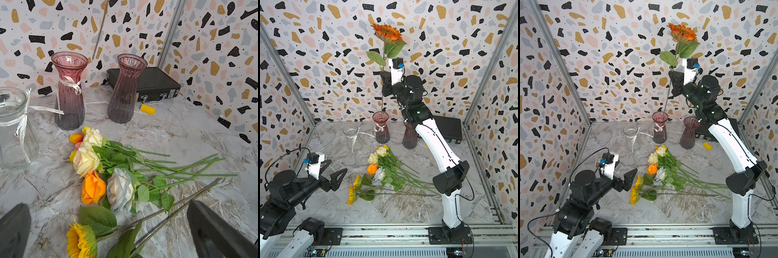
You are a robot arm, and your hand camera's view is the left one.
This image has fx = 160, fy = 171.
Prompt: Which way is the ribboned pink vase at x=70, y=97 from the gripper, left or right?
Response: Left.

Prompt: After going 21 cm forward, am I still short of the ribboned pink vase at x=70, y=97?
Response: Yes.

